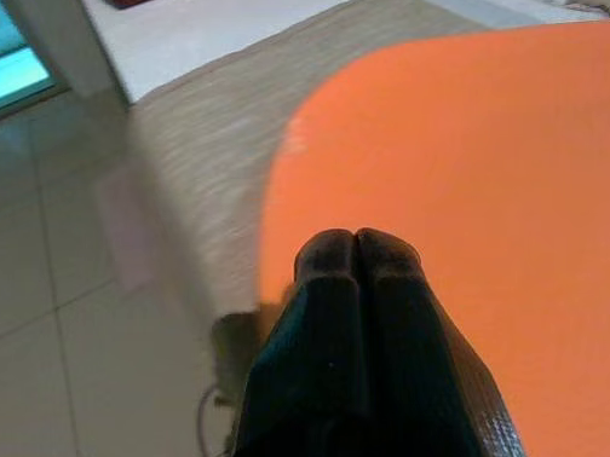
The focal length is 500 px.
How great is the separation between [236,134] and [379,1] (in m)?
0.131

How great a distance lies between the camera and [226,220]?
0.605ft

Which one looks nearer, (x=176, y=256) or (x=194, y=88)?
(x=176, y=256)

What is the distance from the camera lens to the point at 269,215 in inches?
6.68

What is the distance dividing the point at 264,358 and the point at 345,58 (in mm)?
202

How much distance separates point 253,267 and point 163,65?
0.170 meters

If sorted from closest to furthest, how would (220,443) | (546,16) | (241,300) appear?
1. (241,300)
2. (546,16)
3. (220,443)

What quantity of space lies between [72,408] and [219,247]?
3.081ft

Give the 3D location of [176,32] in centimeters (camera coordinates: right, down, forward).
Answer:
(-8.3, -12.7, 30.8)

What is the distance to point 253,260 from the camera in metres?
0.169

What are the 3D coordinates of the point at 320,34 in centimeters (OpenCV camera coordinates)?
(0.8, -10.7, 26.4)

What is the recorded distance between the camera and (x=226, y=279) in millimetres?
168

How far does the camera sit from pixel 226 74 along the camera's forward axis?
10.03 inches

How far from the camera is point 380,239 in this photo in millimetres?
93

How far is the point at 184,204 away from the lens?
19.8 centimetres

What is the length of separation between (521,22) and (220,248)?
184mm

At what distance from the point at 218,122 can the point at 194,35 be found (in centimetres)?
10.6

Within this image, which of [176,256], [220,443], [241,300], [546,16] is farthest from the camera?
[220,443]

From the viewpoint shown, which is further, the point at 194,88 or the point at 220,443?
the point at 220,443

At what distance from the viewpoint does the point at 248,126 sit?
219 millimetres

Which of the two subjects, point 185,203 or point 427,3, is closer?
point 185,203

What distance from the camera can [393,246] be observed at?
9.1 centimetres

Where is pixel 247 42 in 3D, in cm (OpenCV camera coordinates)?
(-3.4, -10.8, 27.8)
